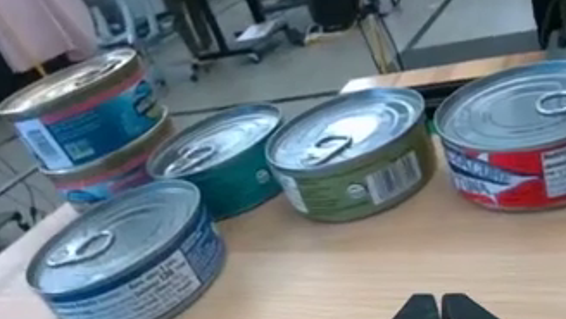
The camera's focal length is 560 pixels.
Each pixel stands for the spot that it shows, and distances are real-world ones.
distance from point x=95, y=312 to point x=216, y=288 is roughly 51 mm
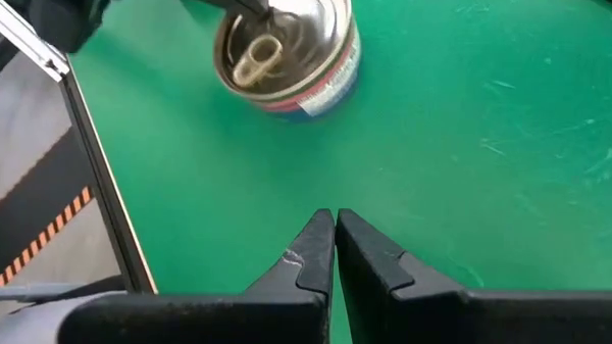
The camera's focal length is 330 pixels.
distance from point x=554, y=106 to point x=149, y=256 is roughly 258 mm
